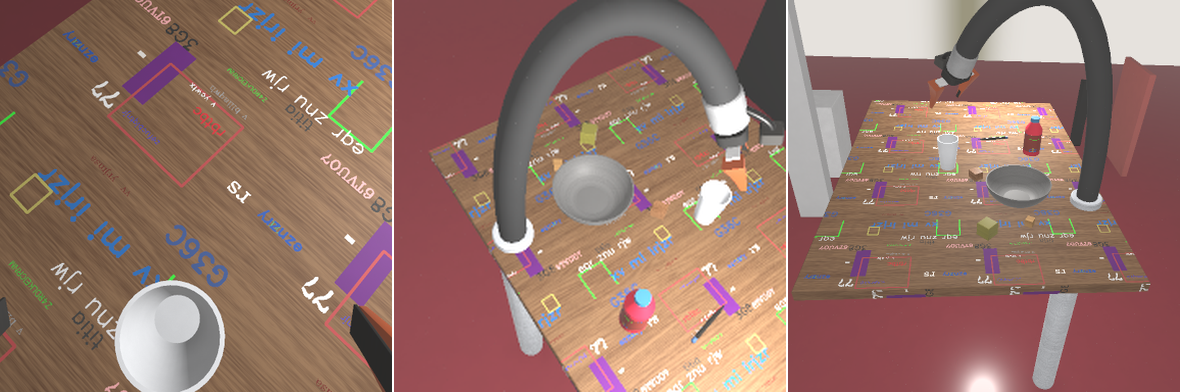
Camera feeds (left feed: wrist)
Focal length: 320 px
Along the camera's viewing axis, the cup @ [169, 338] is 28.3 cm out.
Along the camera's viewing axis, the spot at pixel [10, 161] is 32.7 cm out.
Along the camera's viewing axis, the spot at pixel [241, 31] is 37.2 cm out.
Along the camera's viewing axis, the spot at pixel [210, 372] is 18.9 cm out.
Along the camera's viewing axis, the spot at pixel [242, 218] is 31.5 cm out.
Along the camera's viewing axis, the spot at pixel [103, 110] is 34.3 cm out.
